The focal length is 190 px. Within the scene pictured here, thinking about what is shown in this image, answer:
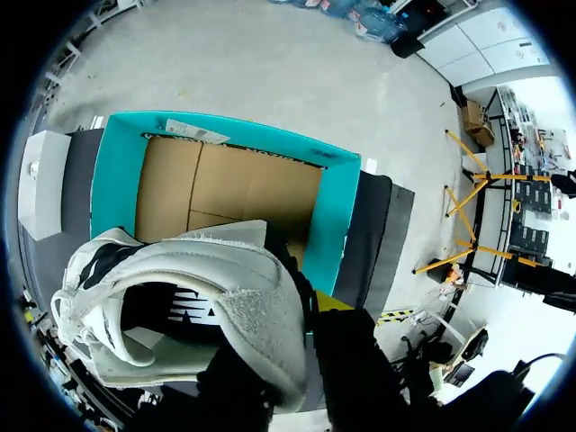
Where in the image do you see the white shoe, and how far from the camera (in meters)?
[208,288], 0.063 meters

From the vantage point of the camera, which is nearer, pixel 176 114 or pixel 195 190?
pixel 176 114

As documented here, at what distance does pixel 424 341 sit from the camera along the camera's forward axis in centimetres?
161.3

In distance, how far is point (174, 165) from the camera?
309mm

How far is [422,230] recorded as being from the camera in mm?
1461

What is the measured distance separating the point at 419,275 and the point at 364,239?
1565 millimetres

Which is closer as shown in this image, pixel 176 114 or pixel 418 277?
pixel 176 114

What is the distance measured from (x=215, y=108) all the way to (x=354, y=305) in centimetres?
128.0

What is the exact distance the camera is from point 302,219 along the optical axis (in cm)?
39.0

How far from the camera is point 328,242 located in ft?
0.974

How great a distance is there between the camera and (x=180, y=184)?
0.319 meters

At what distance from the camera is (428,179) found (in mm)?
1424

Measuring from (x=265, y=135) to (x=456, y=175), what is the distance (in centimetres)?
227.1

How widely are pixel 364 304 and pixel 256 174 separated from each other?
43.0cm

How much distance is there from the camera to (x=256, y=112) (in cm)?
103.2

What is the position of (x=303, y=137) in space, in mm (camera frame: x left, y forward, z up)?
(-4, 218, 104)

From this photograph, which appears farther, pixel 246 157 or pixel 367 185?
pixel 367 185

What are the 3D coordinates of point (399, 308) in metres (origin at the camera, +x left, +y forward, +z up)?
(-0.963, 1.533, -0.849)
